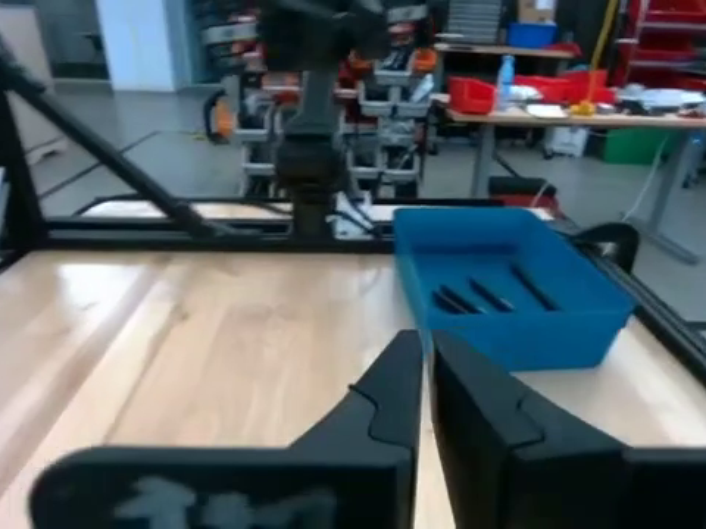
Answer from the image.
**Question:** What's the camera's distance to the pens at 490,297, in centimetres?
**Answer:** That's 52.0 centimetres.

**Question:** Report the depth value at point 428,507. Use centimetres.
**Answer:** It's roughly 29.9 centimetres from the lens.

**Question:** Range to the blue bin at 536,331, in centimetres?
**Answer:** 39.2 centimetres.

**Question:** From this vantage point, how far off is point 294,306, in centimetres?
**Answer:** It's 51.1 centimetres away.

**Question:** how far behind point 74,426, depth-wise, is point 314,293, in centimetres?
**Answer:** That's about 17.4 centimetres.

